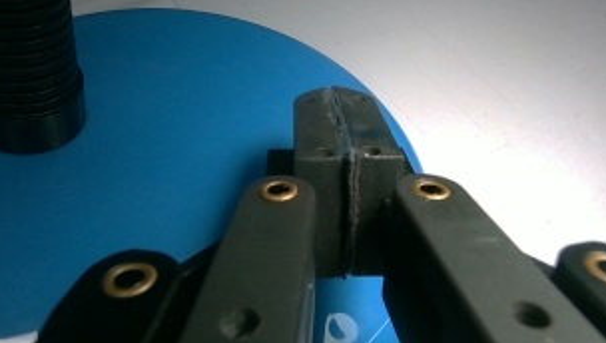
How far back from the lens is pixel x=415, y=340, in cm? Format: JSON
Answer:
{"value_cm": 6.7}
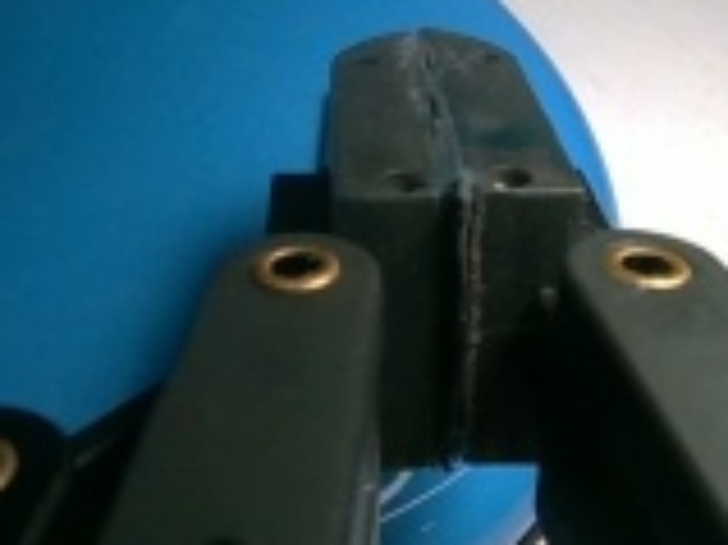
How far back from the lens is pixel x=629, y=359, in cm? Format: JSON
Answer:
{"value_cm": 6.2}
